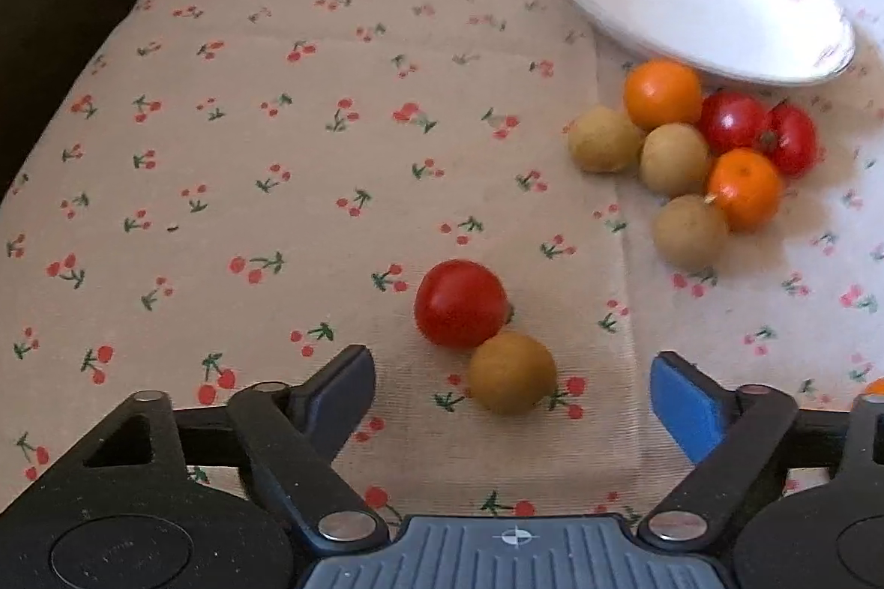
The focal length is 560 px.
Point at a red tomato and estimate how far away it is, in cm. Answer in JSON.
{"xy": [461, 307], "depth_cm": 16.2}
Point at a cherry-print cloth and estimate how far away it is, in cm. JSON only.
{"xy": [340, 101], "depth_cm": 22.7}
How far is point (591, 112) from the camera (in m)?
0.215
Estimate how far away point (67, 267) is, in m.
0.162
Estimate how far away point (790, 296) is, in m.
0.206
